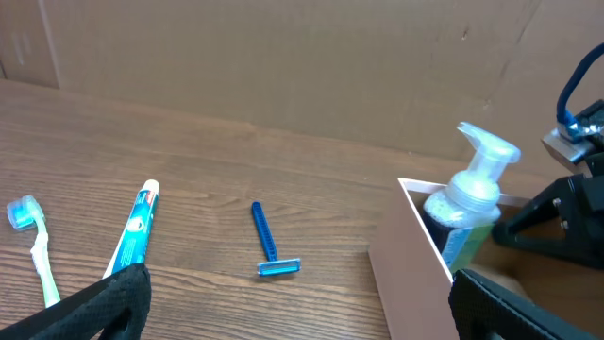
| remaining stroke from the jaw tips to the bottle seen at (460,207) | 15.8 centimetres. |
| the bottle seen at (460,207) sideways correction | 13.9 centimetres to the right. |
| hand lateral shift for the blue handle seen at (262,228) | 4.6 centimetres to the left. |
| camera depth of the blue handle seen at (262,228) | 35.0 centimetres. |
